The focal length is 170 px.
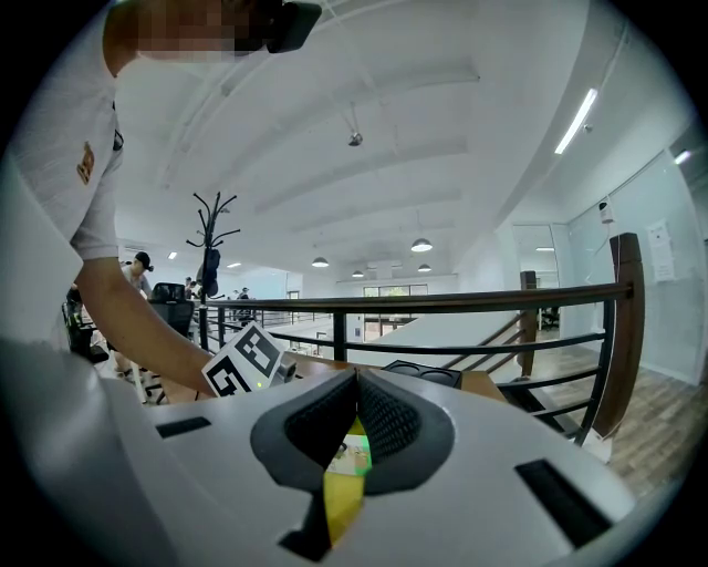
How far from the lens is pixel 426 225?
18.673 feet

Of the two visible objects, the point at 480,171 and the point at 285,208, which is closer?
the point at 480,171

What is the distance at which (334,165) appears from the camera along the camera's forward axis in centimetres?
331.7

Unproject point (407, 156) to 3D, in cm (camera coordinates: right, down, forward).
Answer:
(113.9, -279.9, 303.0)

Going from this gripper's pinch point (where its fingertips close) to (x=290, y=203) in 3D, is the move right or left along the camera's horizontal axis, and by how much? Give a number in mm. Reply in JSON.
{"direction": "left", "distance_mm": 1933}

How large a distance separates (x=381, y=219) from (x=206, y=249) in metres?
5.357

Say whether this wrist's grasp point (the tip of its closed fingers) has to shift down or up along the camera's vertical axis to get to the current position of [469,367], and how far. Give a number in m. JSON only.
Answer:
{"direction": "down", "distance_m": 1.068}

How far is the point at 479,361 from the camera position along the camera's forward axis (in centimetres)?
187.2

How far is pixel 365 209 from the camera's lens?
5019 mm

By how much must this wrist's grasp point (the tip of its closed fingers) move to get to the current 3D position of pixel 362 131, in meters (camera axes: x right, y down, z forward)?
(0.138, -2.922, 2.359)

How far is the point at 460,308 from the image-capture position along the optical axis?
2.007 feet

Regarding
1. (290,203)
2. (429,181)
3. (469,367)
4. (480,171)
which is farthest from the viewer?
(290,203)

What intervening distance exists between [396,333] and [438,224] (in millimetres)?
4977

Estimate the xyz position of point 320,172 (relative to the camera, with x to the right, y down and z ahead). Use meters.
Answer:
(-0.830, -2.683, 3.487)

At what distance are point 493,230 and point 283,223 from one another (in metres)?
6.196

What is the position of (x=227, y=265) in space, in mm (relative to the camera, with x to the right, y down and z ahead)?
(-6281, -988, 7030)

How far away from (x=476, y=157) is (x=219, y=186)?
597.9cm

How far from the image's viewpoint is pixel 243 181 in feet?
11.056

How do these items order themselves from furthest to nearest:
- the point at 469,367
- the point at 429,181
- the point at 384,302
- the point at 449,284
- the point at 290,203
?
the point at 449,284 > the point at 290,203 > the point at 429,181 > the point at 469,367 > the point at 384,302

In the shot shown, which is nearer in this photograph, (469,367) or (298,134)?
(469,367)

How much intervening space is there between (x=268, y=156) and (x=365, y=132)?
2080mm

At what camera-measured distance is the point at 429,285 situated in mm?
7442

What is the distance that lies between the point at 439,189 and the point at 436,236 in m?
2.380

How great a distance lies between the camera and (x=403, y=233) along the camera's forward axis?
628.0 centimetres

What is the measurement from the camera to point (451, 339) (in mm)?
2015

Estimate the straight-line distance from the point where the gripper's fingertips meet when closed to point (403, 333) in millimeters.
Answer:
2439

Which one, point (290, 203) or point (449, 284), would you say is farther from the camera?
point (449, 284)
